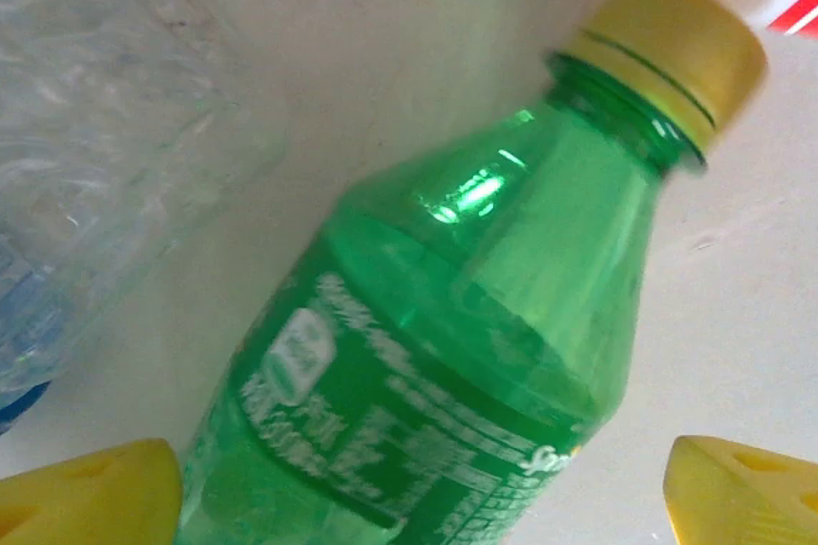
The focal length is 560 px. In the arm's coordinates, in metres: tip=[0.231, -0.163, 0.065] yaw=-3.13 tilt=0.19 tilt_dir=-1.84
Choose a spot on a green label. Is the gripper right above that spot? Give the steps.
Green label: pixel (378, 424)
Spot straight below the gripper: (421, 467)
Offset right in the picture ≈ -0.007 m
Offset up in the picture ≈ 0.016 m
Picture right, in the arm's axes = (cos(yaw), sin(yaw)) = (cos(-3.13), sin(-3.13)) = (-1.000, -0.012)
Picture up, in the arm's axes = (-sin(yaw), cos(yaw)) = (0.012, -1.000)
Move = offset right · picture right + offset up · picture up = -0.007 · (-1.000, -0.012) + 0.016 · (0.012, -1.000) = (0.007, -0.016) m
Goal = tip + move = (0.231, -0.163) + (0.007, -0.016) = (0.238, -0.179) m
Length of the move = √(0.007² + (-0.016)²) = 0.017 m
Lined up (within 0.02 m)? 0.017 < 0.02, so yes
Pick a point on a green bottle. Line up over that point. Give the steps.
Green bottle: pixel (435, 358)
Spot straight below the gripper: (421, 467)
Offset right in the picture ≈ 0.001 m
Offset up in the picture ≈ 0.026 m
Picture right, in the arm's axes = (cos(yaw), sin(yaw)) = (cos(-3.13), sin(-3.13)) = (-1.000, -0.012)
Picture up, in the arm's axes = (-sin(yaw), cos(yaw)) = (0.012, -1.000)
Move = offset right · picture right + offset up · picture up = 0.001 · (-1.000, -0.012) + 0.026 · (0.012, -1.000) = (-0.001, -0.026) m
Goal = tip + move = (0.231, -0.163) + (-0.001, -0.026) = (0.230, -0.189) m
Length of the move = √((-0.001)² + (-0.026)²) = 0.026 m
Lined up to begin with (within 0.02 m)? 0.026 ≥ 0.02, so no
